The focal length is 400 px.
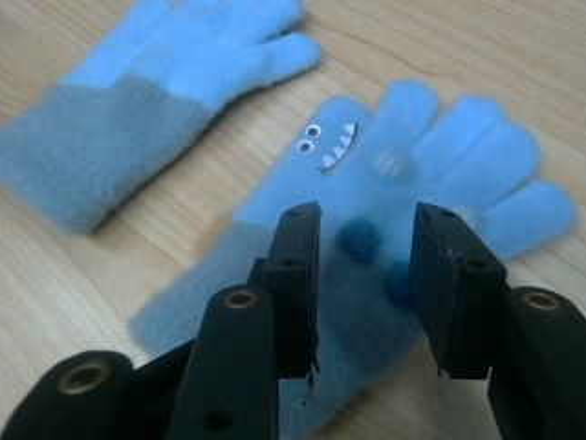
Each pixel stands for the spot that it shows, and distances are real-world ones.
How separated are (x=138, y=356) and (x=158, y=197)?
0.184ft

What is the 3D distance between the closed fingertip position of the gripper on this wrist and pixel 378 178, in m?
0.02

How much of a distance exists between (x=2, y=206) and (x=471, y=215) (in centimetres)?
16.3

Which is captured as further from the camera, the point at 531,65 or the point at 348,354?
the point at 531,65

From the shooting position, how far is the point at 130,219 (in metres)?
0.14

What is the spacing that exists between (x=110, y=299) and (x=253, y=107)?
0.09m

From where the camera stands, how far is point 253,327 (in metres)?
0.06

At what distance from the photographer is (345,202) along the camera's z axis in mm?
116

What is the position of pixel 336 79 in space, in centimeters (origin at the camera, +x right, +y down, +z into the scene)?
(1.7, -5.6, 15.8)

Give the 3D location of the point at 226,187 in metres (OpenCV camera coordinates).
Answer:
(-0.023, -0.011, 0.144)

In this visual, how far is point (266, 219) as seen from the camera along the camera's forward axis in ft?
0.38

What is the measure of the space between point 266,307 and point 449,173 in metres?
0.08

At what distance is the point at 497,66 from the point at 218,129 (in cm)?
11.1

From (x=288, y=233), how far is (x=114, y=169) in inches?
3.16

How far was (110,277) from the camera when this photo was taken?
136 millimetres

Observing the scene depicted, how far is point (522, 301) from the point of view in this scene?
6.5 cm

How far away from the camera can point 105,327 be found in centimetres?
12.9

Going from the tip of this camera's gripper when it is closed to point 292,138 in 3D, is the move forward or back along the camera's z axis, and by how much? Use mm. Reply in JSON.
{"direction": "forward", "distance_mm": 38}

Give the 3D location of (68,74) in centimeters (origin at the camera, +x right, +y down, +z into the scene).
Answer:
(-9.0, -5.9, 16.7)

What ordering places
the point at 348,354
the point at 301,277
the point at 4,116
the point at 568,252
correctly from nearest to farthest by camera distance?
the point at 301,277 → the point at 348,354 → the point at 568,252 → the point at 4,116

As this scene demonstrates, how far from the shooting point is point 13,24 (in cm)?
19.8

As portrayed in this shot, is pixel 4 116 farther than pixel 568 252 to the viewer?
Yes

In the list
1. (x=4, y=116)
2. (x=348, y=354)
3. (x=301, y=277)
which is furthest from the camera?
(x=4, y=116)

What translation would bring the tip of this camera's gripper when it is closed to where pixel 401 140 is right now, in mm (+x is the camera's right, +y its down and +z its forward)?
(16, -32, 14)

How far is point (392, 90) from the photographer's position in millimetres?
144

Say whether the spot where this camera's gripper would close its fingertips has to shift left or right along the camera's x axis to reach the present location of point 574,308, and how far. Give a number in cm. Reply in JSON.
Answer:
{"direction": "right", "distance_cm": 2.9}
